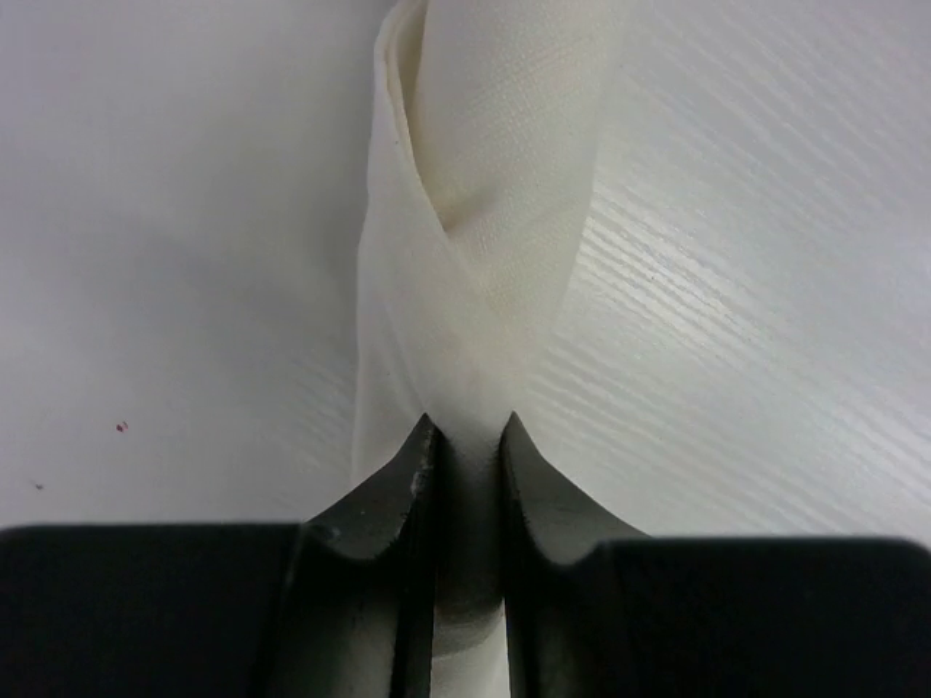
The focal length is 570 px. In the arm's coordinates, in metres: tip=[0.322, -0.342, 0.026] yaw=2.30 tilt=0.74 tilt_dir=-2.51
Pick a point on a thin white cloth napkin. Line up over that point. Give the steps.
Thin white cloth napkin: pixel (489, 86)
Going straight down, the gripper lands at: (467, 422)
Error right in the picture ≈ 0.004 m
Error up in the picture ≈ 0.075 m
Picture right, in the arm's axes = (cos(yaw), sin(yaw)) = (cos(2.30), sin(2.30)) = (-0.666, 0.746)
Picture up, in the arm's axes = (-sin(yaw), cos(yaw)) = (-0.746, -0.666)
Move = error right * picture right + error up * picture up = 0.004 * (-0.666, 0.746) + 0.075 * (-0.746, -0.666) = (-0.059, -0.047) m
New position = tip + move = (0.322, -0.342) + (-0.059, -0.047) = (0.263, -0.389) m
Distance to move = sqrt((-0.059)^2 + (-0.047)^2) = 0.075 m
Lined up before moving (within 0.02 m)? 0.075 >= 0.02, so no
